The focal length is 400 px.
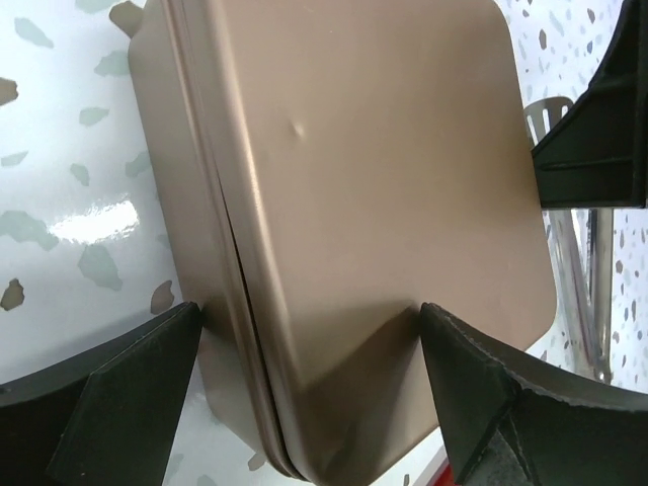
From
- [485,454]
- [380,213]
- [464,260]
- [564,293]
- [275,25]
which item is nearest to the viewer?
[485,454]

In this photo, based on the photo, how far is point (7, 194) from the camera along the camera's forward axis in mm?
132

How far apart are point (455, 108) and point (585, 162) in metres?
0.088

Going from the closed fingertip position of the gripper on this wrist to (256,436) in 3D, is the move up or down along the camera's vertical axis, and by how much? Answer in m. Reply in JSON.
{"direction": "down", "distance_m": 0.042}

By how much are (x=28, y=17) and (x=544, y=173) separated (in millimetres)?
247

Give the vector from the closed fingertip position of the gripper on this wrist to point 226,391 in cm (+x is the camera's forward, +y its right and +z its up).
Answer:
(0.2, -3.2, -3.1)

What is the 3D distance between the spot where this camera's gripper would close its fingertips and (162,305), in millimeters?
61

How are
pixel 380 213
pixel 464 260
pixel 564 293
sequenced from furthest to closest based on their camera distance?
pixel 564 293 → pixel 464 260 → pixel 380 213

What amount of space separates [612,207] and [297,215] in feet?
0.585

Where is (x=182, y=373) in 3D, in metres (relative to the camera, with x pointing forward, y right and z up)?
(0.128, -0.048, -0.041)

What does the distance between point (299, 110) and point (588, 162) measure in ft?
0.551

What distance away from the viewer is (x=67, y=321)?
140 millimetres

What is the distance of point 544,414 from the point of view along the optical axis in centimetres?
6.5

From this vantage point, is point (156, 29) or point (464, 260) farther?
point (464, 260)

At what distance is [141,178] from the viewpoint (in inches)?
6.16

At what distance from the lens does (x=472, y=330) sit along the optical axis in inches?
4.40

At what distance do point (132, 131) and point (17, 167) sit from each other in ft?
0.132

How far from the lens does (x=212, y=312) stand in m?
0.145

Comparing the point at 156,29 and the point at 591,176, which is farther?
the point at 591,176

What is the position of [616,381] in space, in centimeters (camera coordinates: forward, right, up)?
(43.5, 31.8, -15.0)

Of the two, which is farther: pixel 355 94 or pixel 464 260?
pixel 464 260

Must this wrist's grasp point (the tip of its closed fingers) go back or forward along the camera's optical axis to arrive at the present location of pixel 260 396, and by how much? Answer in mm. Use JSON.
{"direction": "back", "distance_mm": 19}

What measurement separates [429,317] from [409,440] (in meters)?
0.047

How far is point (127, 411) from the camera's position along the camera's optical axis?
0.092m

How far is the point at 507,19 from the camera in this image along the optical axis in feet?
1.076

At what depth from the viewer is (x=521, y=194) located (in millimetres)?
211

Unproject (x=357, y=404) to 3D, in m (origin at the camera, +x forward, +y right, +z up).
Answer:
(0.130, 0.009, -0.052)
